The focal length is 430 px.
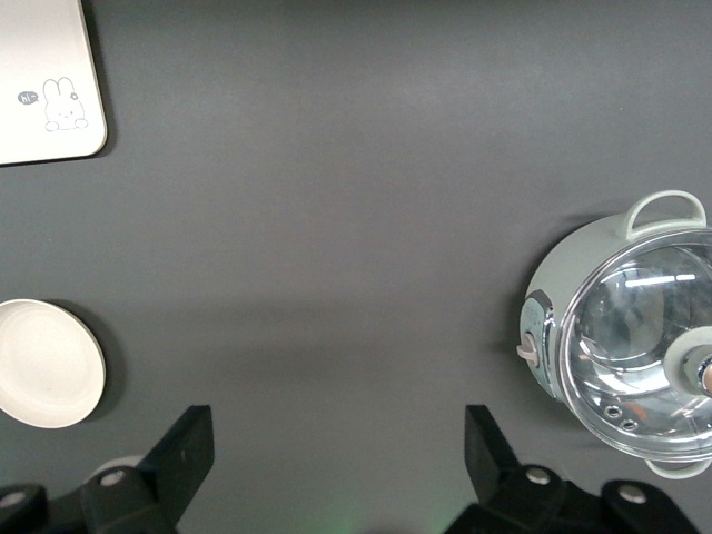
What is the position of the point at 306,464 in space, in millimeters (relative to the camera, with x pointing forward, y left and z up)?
(638, 78, -292)

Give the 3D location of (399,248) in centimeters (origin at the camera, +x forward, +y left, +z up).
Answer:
(55.2, -5.2, 2.6)

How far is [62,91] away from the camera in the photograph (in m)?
0.542

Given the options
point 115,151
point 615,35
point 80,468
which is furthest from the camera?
point 80,468

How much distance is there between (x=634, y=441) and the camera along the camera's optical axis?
44.0 centimetres

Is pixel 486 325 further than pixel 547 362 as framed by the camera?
Yes

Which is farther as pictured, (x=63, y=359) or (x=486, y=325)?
(x=63, y=359)

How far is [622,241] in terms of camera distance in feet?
1.341

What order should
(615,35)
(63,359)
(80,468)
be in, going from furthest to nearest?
(80,468)
(63,359)
(615,35)

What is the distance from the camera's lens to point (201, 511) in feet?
2.217

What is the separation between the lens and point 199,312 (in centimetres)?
59.7

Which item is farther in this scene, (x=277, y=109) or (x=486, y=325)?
(x=486, y=325)

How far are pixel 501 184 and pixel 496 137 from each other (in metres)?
0.055

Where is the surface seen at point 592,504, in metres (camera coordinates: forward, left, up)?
(0.101, -0.055, -0.056)

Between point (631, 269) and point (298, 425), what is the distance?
0.477 metres

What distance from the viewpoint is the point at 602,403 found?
17.12 inches

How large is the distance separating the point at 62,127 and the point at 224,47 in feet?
0.784

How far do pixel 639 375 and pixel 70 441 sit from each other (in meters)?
0.816

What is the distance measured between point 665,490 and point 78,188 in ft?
2.973

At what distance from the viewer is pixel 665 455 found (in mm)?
436

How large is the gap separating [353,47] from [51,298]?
54.3 centimetres

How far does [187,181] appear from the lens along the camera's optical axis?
21.91 inches

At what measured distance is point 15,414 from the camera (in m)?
0.646
